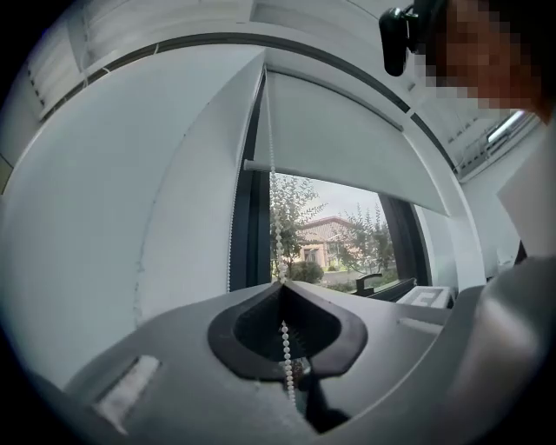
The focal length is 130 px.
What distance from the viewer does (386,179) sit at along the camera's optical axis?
1.279 ft

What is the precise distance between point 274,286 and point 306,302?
29 mm

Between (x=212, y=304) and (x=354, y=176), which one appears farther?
(x=354, y=176)

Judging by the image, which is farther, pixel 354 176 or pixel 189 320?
pixel 354 176

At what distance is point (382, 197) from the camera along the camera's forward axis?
587 mm

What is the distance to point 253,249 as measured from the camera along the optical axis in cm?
29.1

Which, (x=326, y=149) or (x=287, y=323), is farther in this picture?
(x=326, y=149)

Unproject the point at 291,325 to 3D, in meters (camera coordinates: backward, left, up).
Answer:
(-0.088, -0.010, -0.084)

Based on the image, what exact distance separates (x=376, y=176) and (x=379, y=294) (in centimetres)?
39.9

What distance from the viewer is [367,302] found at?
0.06m

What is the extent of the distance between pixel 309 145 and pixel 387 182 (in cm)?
31.4

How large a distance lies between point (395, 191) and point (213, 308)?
58.9cm

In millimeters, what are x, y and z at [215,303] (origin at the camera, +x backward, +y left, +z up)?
(-68, 38, -51)

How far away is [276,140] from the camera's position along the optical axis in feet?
1.06

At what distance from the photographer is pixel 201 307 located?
0.205 feet

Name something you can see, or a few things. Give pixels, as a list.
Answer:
- chain (273, 173)

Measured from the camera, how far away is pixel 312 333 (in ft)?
0.23

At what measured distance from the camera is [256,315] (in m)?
0.07
